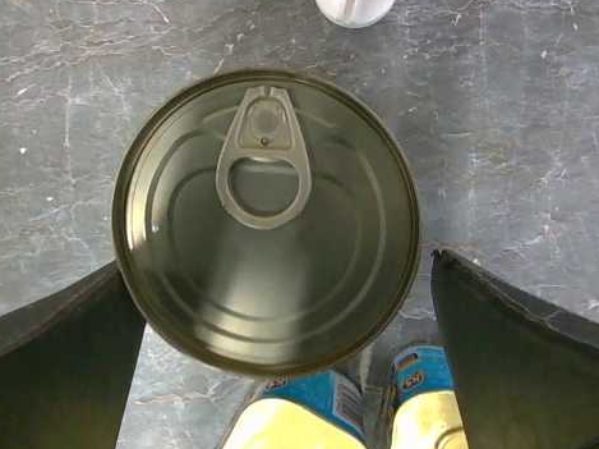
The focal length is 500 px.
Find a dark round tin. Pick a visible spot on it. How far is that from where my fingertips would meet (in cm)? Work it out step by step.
Where the fingertips would meet: pixel (288, 267), depth: about 14.9 cm
Dark round tin: pixel (265, 219), depth: about 11.5 cm
Ahead = object depth - fingertip depth = 11.5 - 14.9 = -3.4 cm
Right of the fingertips: about -0.5 cm
Down from the fingertips: about -1.5 cm
Total distance = sqrt(ahead^2 + right^2 + down^2) = sqrt((-3.4)^2 + (-0.5)^2 + (-1.5)^2) = 3.7 cm
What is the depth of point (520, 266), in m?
0.216
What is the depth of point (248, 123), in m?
0.115
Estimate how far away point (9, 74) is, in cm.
23.0
